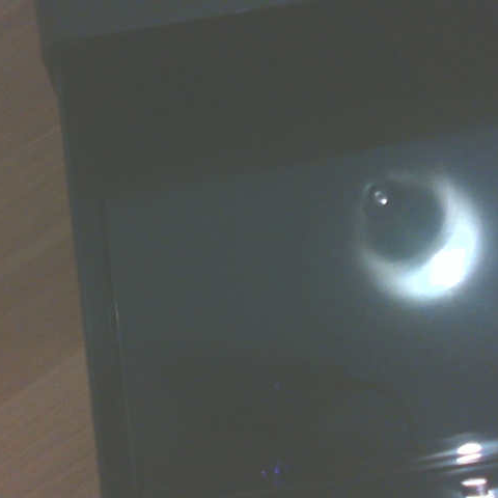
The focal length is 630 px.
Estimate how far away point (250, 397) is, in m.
0.265
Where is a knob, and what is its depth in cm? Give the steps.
Location: (402, 214)
Opposite edges: (398, 179), (411, 258)
Size in pixels = √((411 - 398)² + (258 - 179)²) = 80 px
Physical size ≈ 3.6 cm
Depth = focal length · physical size / size in pixels = 630 · 3.6 / 80 = 28.4 cm
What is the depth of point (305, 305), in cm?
27.2
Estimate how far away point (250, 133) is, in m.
0.286
